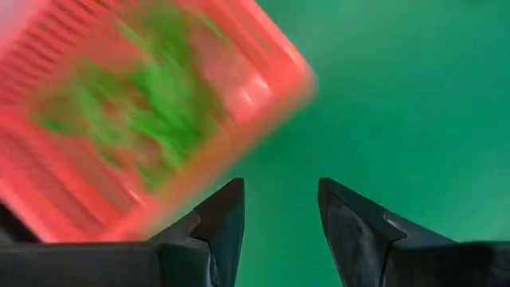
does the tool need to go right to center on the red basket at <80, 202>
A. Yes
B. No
B

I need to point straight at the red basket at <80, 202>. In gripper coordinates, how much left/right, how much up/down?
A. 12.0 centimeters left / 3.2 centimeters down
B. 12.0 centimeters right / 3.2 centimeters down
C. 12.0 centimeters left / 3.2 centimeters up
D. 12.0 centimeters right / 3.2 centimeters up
A

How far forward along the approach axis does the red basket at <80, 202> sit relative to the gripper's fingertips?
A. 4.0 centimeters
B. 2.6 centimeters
A

